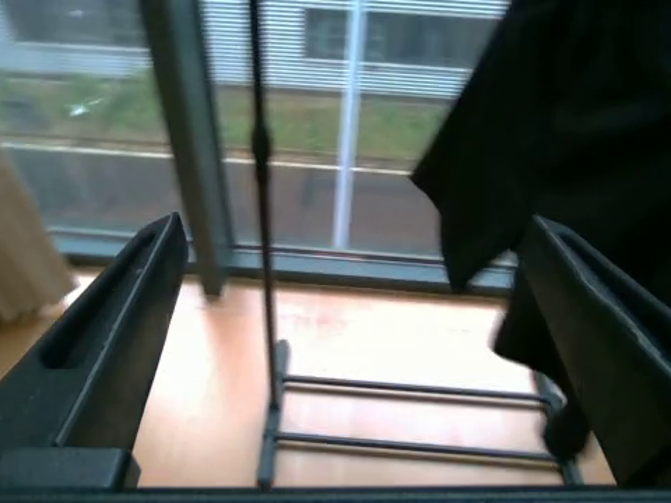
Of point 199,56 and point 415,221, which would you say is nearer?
point 199,56

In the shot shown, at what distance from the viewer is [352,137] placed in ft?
4.085

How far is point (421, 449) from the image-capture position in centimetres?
114.6

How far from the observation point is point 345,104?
117.7 cm

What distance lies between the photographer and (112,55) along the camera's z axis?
3.706ft

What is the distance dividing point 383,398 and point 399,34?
92.1cm

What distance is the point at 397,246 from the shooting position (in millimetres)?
1530

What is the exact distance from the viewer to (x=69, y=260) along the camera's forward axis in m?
1.530

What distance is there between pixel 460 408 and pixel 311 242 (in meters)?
0.686

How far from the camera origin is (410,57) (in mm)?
1084

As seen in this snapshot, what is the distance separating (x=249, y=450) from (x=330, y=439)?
20.4 cm

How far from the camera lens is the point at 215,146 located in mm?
1242

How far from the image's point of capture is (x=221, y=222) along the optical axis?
1361 mm

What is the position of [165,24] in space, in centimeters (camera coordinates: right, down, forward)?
(-34.3, -45.9, 90.6)

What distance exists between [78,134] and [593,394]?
146.8cm

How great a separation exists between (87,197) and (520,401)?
146.4cm

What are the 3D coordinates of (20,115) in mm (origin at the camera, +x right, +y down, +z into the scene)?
(-895, -387, 1260)

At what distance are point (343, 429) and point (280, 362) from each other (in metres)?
0.248

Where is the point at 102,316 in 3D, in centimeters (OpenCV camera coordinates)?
(-7.4, 2.1, 14.3)
